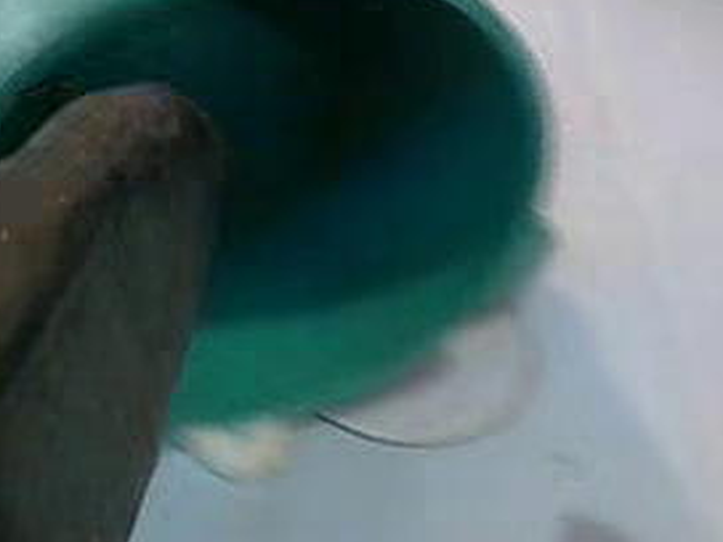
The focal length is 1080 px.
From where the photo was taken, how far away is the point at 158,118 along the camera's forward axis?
90 mm

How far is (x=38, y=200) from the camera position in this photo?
7.5cm

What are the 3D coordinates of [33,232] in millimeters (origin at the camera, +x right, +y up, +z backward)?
(-21, 3, -72)

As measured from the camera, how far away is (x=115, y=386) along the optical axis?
0.078 metres

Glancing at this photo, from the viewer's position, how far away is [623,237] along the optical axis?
0.722ft

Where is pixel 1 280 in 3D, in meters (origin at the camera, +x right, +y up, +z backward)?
(-0.021, 0.000, -0.068)

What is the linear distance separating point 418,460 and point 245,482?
0.086ft

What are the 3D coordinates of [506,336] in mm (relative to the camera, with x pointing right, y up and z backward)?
(26, -11, -193)

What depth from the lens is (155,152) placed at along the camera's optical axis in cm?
8.6

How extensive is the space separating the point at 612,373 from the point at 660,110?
0.099 m

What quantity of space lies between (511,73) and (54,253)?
0.278 feet

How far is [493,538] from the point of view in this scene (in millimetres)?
161

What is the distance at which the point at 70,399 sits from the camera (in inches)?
2.80

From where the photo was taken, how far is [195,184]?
9.3 cm

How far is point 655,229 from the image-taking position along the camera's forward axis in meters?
0.224
